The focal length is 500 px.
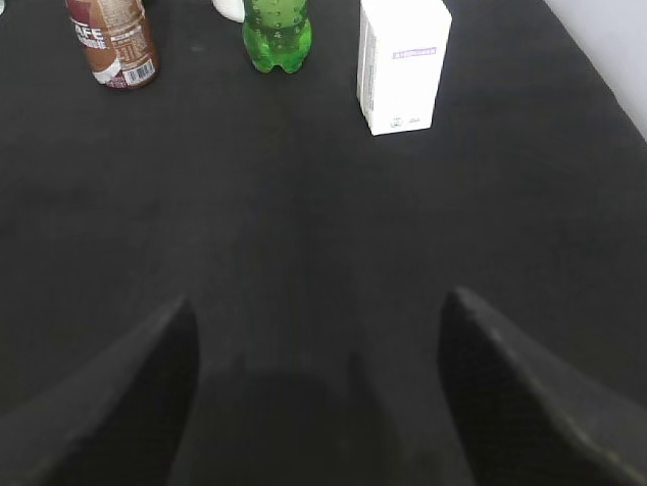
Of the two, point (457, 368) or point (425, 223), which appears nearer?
point (457, 368)

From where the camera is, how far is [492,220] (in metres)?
0.322

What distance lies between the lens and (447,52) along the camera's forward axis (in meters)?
0.423

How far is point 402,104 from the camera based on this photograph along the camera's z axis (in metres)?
0.350

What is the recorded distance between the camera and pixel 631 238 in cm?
31.3

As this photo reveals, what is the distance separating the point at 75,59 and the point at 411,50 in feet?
0.959

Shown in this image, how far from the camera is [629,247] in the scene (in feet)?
1.013

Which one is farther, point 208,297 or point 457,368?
point 208,297

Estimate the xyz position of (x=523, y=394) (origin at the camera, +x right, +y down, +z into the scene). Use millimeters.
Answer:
(30, 22, 76)

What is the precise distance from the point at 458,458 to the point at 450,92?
270 mm

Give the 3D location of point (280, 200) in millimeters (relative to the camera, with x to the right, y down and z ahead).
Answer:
(-29, -29, 335)

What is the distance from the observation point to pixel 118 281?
0.993ft

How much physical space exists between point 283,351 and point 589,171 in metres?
0.242

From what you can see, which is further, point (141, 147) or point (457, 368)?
point (141, 147)

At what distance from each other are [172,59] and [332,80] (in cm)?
13.8

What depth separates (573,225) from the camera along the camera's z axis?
31.9cm

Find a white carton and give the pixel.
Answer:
(403, 62)

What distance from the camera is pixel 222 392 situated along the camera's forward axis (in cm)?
26.4
